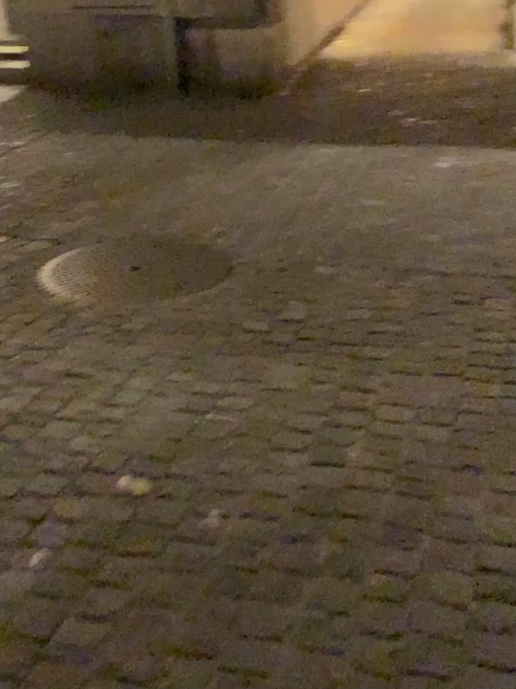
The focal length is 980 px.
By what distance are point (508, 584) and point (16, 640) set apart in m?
0.96

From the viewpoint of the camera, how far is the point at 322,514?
2.17 m

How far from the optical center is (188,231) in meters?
4.16

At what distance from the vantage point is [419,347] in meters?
2.99

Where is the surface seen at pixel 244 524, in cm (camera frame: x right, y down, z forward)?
(-3, 39, 214)

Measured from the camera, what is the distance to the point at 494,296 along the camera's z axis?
3373 millimetres

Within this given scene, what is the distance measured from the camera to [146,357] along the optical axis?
2970 mm

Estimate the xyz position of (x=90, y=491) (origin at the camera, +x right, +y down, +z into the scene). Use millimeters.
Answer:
(-387, 340, 2270)

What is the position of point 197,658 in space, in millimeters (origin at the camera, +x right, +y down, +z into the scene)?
(-110, 569, 1773)

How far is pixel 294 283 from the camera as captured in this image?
3553 mm

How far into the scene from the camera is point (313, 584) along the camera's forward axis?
196cm

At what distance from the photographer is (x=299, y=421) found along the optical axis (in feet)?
8.39

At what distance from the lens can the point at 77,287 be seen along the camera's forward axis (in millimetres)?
3570

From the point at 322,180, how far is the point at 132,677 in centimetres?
342

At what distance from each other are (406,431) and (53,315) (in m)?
1.38
